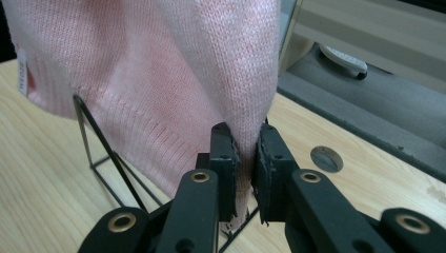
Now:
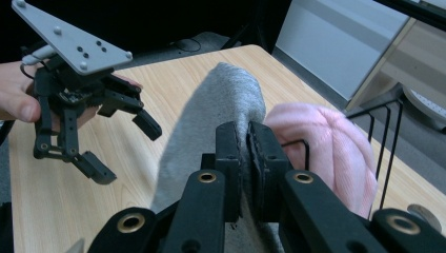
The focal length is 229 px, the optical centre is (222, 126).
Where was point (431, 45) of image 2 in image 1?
[327, 0]
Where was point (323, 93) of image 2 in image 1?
hidden
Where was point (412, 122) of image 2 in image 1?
[333, 76]
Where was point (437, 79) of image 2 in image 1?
[339, 30]
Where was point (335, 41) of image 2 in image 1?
hidden
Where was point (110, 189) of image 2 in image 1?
out of view
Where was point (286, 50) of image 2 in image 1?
hidden
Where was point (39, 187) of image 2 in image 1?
out of view
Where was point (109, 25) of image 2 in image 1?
out of view
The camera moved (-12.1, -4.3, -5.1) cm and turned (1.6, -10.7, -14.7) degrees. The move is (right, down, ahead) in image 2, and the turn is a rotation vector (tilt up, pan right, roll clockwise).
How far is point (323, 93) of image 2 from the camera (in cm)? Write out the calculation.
Same point in image 1: hidden, so can't triangulate
Depth: about 156.7 cm
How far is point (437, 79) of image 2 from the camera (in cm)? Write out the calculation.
Same point in image 1: (339, 30)
Lens distortion: small
Corrected for the turn = (339, 30) rotated by (-1.6, 10.7, 14.7) degrees = (421, 68)
Shift in x = 421 - 437 = -16 px
Pixels from centre = 421 - 222 = 199 px
Depth = (focal length * move right - pixels from centre * move ahead) / shift = (229 * (-12.1) - 199 * (-5.1)) / (-16) = (-2770.9 - (-1014.9)) / (-16) = -1756 / (-16) = 109.8 cm
